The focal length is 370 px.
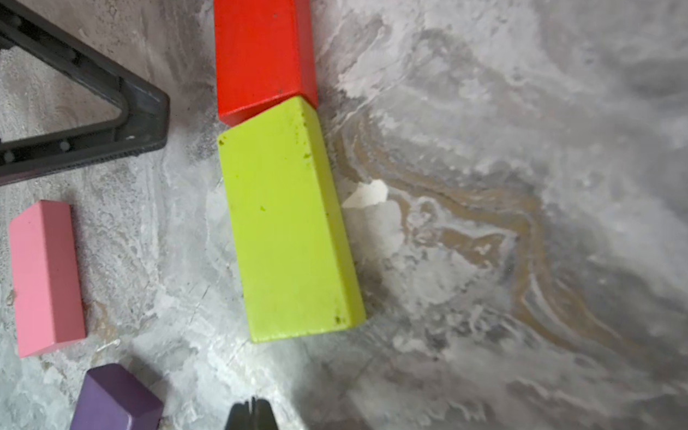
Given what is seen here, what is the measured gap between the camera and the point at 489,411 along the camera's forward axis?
96 millimetres

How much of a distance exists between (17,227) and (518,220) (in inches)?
7.54

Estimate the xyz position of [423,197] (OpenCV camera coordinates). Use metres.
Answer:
(0.020, -0.004, 0.105)

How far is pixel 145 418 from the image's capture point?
0.113 m

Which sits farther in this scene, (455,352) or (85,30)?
(85,30)

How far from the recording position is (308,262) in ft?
0.316

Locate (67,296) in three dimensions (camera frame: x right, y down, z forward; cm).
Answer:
(-11.7, 3.3, 13.3)

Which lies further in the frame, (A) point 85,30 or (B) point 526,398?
(A) point 85,30

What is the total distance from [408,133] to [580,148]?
1.44 inches

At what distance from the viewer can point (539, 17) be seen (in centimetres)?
10.3

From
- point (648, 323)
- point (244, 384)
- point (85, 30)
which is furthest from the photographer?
point (85, 30)

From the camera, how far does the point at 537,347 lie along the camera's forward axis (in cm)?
9.5

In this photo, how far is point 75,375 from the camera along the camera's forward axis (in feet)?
0.449

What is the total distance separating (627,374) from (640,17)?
7.0cm

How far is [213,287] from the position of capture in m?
0.121

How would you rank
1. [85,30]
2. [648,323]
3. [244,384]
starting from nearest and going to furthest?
[648,323] → [244,384] → [85,30]

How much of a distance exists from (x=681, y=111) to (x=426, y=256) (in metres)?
0.055

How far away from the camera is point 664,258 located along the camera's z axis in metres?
0.091

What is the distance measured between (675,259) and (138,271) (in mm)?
151

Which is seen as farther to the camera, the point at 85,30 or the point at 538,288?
the point at 85,30

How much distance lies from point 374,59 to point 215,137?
0.059 m

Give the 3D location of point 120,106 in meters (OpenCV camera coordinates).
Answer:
(-0.070, -0.032, 0.103)

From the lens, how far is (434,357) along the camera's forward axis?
10.0cm
